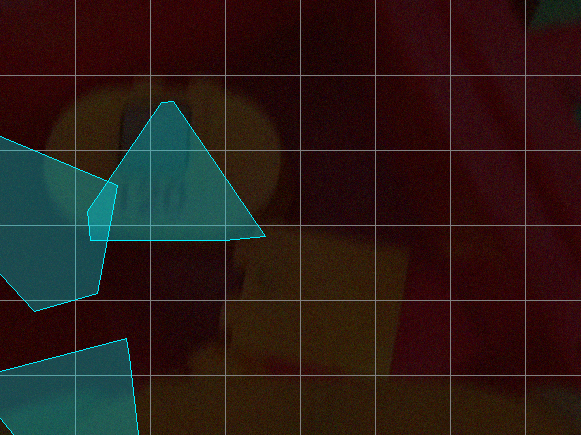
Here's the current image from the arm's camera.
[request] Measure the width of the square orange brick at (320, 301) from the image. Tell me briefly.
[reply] 1.5 inches, roughly.
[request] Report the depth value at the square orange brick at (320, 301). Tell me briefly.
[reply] The depth is 5.9 inches.
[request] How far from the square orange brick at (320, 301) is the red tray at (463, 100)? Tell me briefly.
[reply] The distance is about 2.5 inches.
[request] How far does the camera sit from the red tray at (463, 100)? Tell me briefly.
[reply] The red tray at (463, 100) sits about 4.3 inches away.
